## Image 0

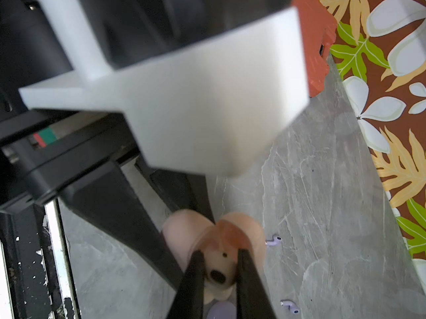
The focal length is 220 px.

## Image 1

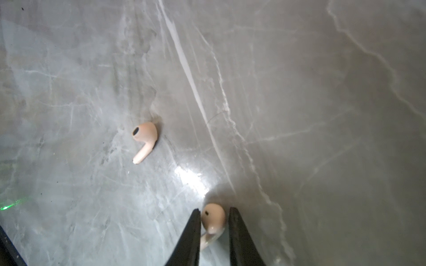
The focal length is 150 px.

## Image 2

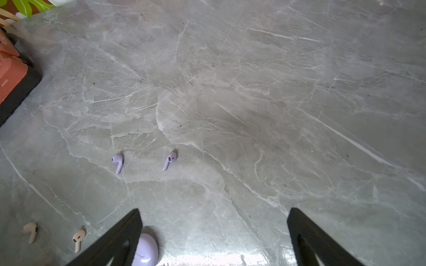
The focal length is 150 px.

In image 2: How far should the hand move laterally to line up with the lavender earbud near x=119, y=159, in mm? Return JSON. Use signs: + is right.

{"right_mm": -163}

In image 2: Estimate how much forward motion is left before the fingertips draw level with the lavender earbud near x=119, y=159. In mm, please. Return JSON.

{"value_mm": 149}

